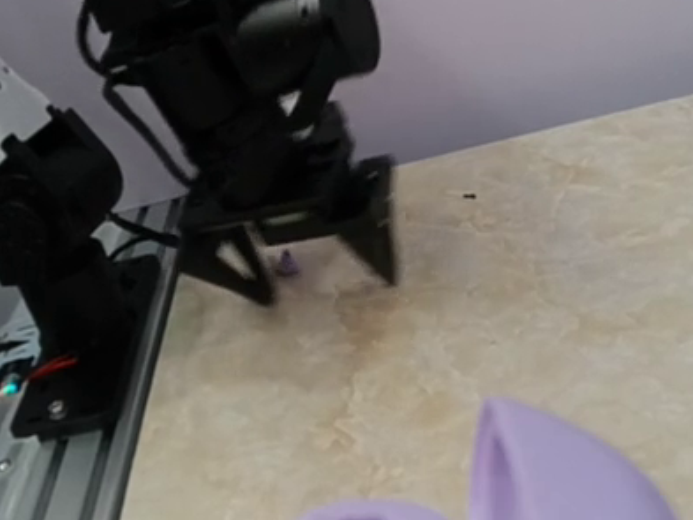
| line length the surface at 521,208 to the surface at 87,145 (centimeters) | 29.5 |
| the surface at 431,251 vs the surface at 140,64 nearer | surface at 140,64 |
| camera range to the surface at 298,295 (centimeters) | 59.6 |
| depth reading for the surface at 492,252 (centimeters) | 58.1 |
